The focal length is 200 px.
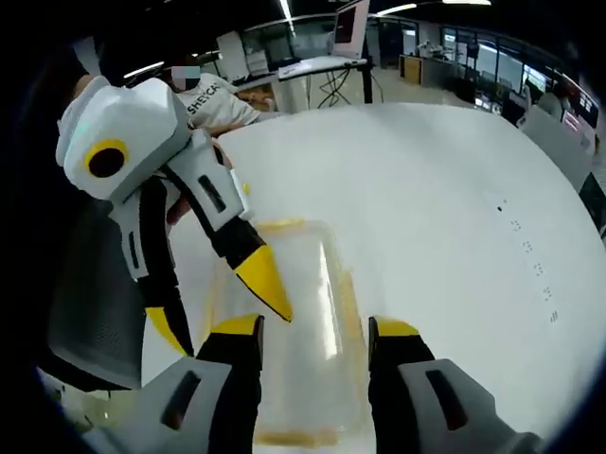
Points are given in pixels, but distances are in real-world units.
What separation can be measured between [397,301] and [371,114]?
19.47 inches

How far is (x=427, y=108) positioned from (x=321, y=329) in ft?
2.291

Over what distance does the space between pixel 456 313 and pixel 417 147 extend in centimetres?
32.7

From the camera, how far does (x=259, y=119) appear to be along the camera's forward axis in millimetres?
983

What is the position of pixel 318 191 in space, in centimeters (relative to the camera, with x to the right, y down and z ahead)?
(1.2, -5.9, 30.4)

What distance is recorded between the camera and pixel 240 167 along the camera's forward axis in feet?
1.307

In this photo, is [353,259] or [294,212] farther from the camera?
[294,212]

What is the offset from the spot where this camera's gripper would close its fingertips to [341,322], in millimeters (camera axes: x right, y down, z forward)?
(19, 36, 56)

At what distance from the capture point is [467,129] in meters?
0.389

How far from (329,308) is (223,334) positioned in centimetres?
13.4

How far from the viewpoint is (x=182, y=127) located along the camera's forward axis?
0.282ft

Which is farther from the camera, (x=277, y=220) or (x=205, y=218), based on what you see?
(x=277, y=220)

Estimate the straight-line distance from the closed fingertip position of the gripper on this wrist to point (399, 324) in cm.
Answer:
5.2

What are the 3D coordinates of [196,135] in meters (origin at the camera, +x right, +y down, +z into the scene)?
(-0.071, -0.059, 0.101)

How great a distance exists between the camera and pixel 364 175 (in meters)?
0.312

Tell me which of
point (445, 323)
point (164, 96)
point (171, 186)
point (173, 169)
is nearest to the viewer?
point (164, 96)

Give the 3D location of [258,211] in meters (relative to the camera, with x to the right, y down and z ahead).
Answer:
(-0.079, -0.029, 0.301)

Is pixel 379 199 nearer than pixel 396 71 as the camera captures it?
Yes

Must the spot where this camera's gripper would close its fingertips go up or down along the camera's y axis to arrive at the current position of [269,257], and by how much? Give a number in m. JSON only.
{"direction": "up", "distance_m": 0.039}

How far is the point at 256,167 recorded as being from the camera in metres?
0.384

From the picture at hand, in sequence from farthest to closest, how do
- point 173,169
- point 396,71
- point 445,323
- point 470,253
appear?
point 396,71 → point 470,253 → point 445,323 → point 173,169

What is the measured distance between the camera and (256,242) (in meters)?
0.115

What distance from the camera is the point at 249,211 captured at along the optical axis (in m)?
0.115

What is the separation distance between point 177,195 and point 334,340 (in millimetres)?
196

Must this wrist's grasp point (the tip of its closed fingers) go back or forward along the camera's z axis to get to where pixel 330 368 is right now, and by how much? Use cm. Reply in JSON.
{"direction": "forward", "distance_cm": 2.9}

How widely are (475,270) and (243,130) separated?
0.670 meters

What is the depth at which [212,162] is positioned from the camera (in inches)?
4.18
